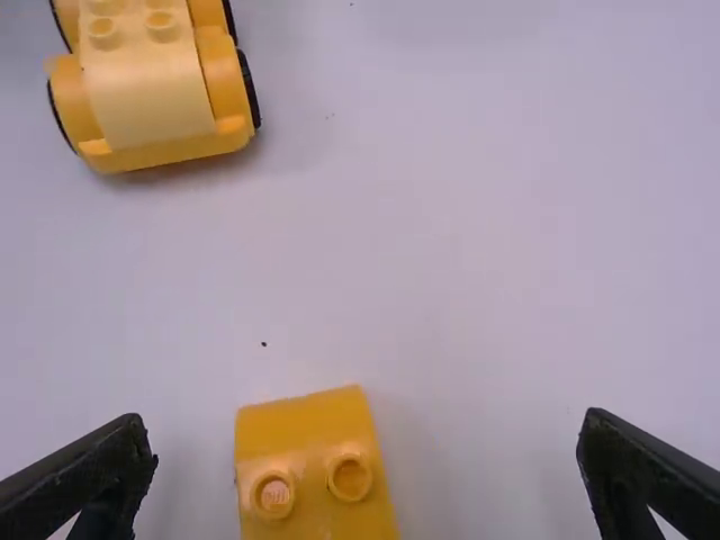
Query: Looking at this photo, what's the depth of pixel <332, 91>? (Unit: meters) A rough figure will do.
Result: 0.18 m
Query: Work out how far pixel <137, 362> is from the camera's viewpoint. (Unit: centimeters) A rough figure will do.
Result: 12 cm
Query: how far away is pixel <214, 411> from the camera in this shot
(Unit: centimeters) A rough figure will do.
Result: 12 cm
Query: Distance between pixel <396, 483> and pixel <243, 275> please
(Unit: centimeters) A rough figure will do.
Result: 8 cm
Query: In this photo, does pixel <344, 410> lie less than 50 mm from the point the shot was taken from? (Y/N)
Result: N
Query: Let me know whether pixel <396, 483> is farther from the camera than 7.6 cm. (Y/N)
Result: Y
